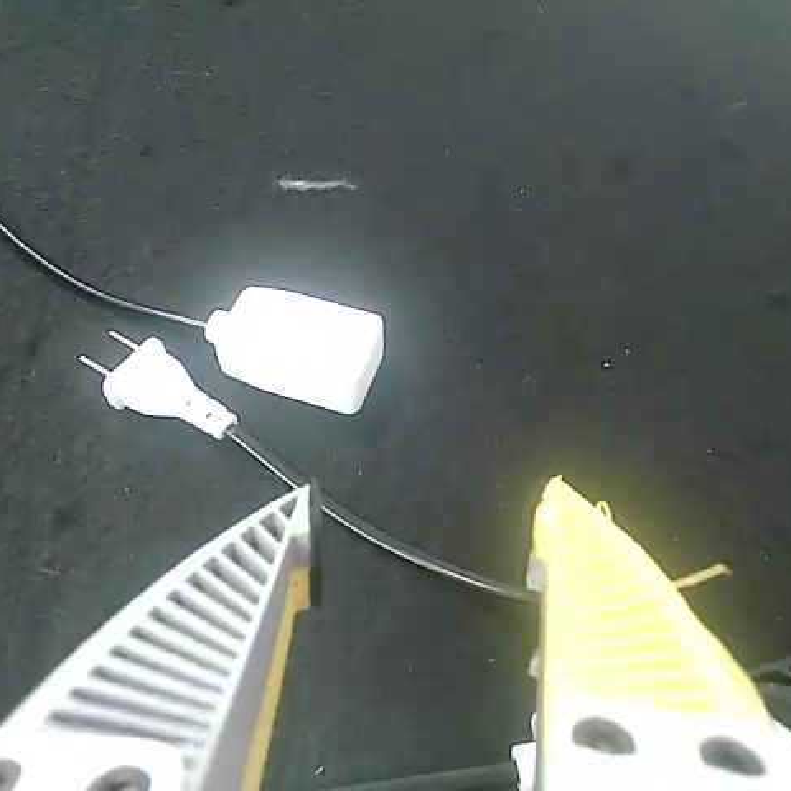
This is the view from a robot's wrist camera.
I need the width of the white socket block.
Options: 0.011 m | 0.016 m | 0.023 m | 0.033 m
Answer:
0.033 m
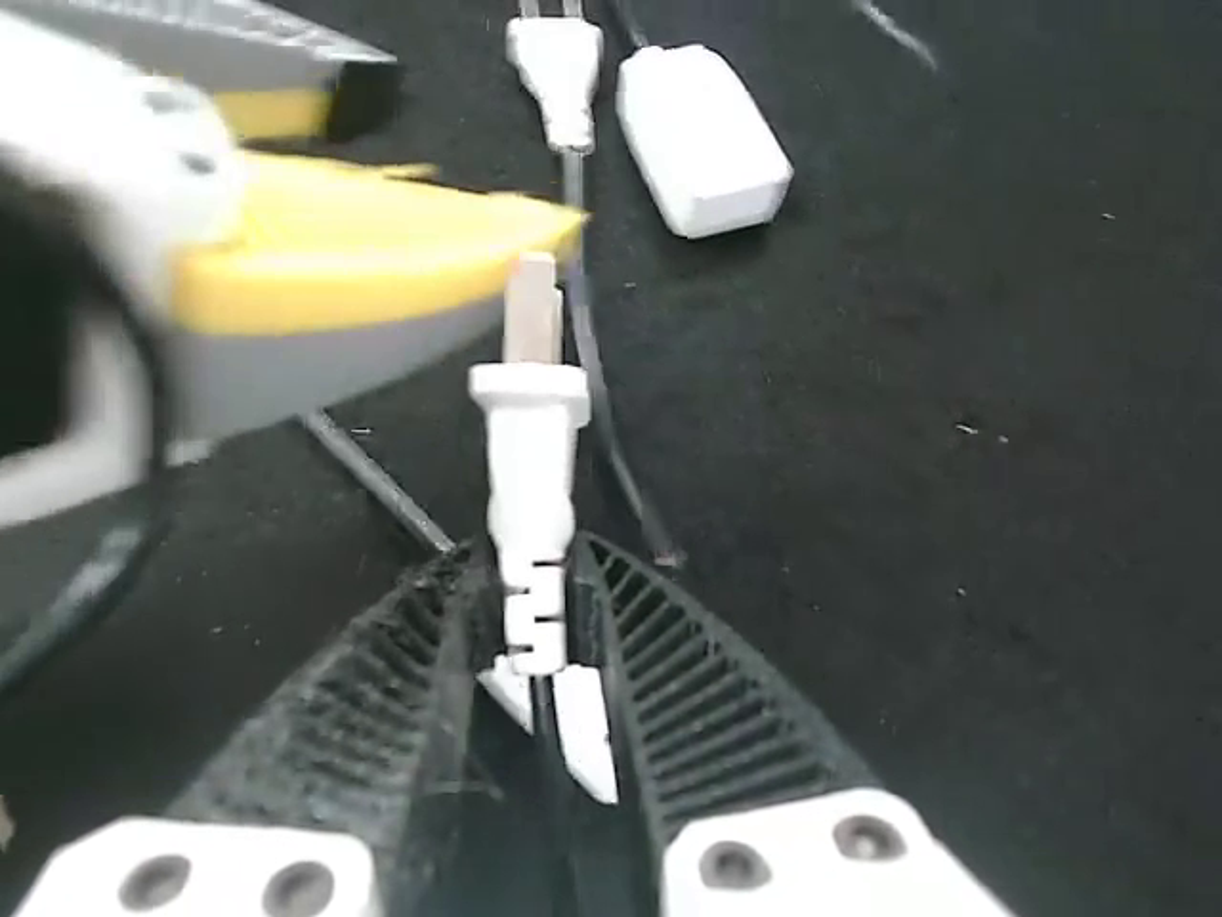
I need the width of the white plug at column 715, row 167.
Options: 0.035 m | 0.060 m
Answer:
0.035 m
